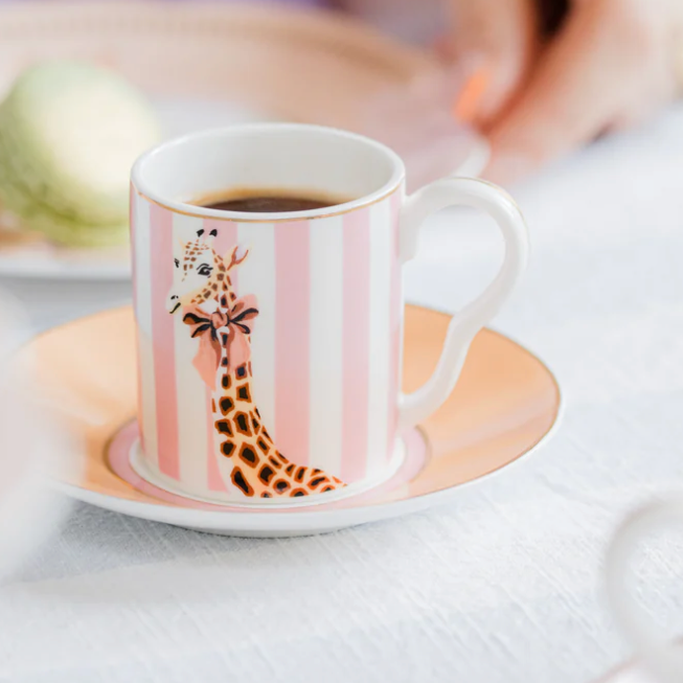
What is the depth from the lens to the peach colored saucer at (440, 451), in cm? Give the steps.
Edge pixels: (36, 387), (559, 387)
Real size across the line of sight: about 11.2 cm
Size in pixels = 559 - 36 = 523 px
Focal length: about 3250 px
Distance = focal length * real size / size in pixels = 3250 * 11.2 / 523 = 69.6 cm
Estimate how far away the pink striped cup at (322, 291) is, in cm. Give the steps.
Edge pixels: (132, 258), (526, 258)
Real size across the line of sight: about 8.1 cm
Size in pixels = 526 - 132 = 394 px
Distance = focal length * real size / size in pixels = 3250 * 8.1 / 394 = 66.8 cm
